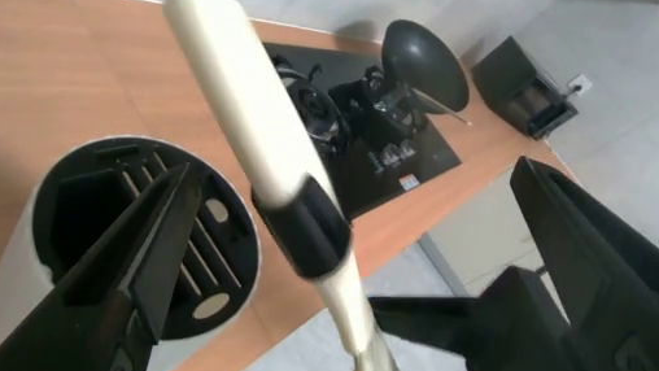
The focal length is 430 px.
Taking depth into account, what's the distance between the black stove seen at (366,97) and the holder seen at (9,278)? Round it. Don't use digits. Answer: seventy-three centimetres
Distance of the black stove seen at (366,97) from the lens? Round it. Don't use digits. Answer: eighty-six centimetres
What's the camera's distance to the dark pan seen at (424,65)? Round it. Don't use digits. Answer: one hundred eight centimetres
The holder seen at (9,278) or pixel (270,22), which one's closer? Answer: the holder seen at (9,278)
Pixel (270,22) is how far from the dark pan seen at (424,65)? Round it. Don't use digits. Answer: forty-two centimetres
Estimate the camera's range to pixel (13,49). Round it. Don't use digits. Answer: forty-six centimetres
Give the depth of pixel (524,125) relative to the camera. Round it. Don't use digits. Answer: one hundred eighty-six centimetres
